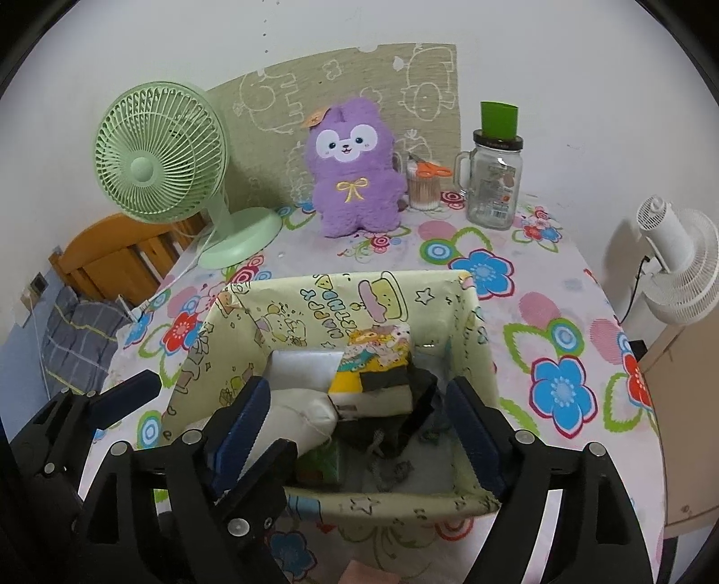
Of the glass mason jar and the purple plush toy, the glass mason jar is less tall.
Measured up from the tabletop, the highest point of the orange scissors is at 8.0 cm.
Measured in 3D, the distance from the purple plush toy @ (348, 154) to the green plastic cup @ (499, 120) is 21.3 cm.
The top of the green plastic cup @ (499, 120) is 18.5 cm above the tabletop.
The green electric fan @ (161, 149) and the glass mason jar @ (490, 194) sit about 43.0 cm from each other.
